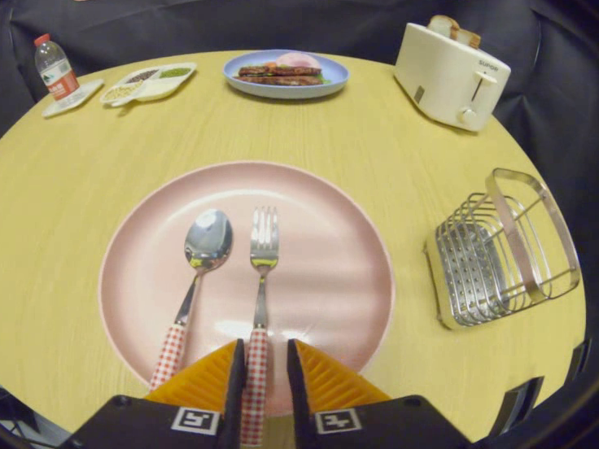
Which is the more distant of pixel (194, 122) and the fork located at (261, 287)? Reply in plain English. Between pixel (194, 122) and the fork located at (261, 287), the more distant from the lens is pixel (194, 122).
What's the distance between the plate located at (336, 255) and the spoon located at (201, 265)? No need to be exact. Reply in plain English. Between the plate located at (336, 255) and the spoon located at (201, 265), the distance is 10 centimetres.
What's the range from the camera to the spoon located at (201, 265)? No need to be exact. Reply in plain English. The z-distance from the camera to the spoon located at (201, 265) is 17 centimetres.
